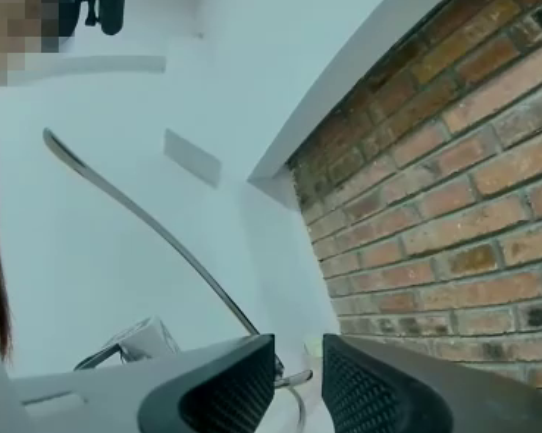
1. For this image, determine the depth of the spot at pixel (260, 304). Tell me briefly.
63.2cm or so.
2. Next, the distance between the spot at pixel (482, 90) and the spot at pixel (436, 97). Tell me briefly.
Roughly 8.4cm in a straight line.
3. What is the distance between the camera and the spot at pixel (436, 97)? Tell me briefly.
31.3cm, roughly.
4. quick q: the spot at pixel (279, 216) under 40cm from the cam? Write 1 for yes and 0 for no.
0
